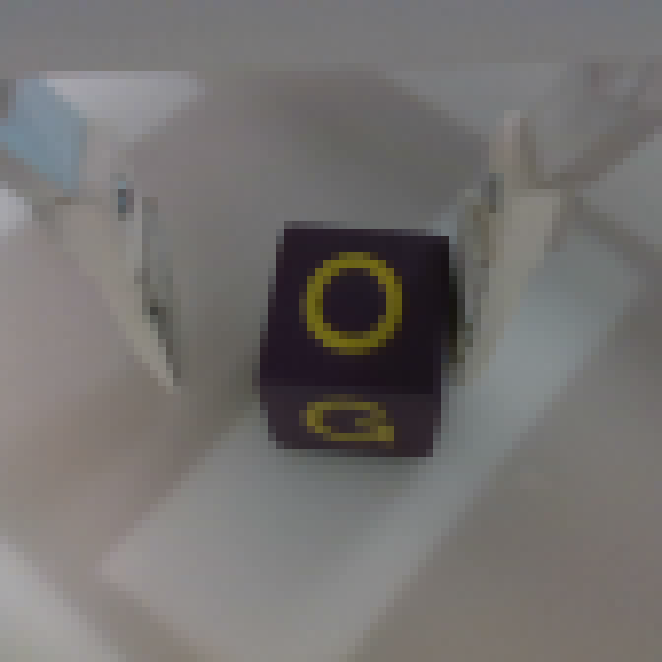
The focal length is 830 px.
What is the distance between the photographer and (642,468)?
0.575ft

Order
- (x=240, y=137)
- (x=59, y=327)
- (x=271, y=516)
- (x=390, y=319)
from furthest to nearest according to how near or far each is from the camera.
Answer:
(x=240, y=137) → (x=59, y=327) → (x=271, y=516) → (x=390, y=319)

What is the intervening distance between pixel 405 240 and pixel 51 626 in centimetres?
10.1

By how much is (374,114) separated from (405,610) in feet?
0.416

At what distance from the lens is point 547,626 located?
0.527 feet

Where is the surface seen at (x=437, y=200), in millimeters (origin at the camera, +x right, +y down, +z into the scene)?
(25, -33, 208)

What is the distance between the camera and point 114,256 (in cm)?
15.5

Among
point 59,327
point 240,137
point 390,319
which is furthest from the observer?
point 240,137

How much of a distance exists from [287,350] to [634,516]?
0.081 metres

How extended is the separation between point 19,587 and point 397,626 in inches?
2.93

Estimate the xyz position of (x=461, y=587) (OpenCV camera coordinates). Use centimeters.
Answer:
(2.4, 5.0, 16.4)

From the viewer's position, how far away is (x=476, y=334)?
0.583 ft

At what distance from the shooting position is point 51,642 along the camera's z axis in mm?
160

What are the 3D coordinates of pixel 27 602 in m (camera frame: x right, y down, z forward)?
(-0.061, 0.053, 0.163)

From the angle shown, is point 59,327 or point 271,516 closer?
point 271,516

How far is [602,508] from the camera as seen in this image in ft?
0.562

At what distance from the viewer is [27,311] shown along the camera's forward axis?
0.193m

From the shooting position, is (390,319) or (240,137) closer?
(390,319)

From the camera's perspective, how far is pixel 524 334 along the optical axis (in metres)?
0.190

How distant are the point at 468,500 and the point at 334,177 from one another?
3.48 inches

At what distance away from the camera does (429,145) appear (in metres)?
0.216

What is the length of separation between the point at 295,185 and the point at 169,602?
104 millimetres
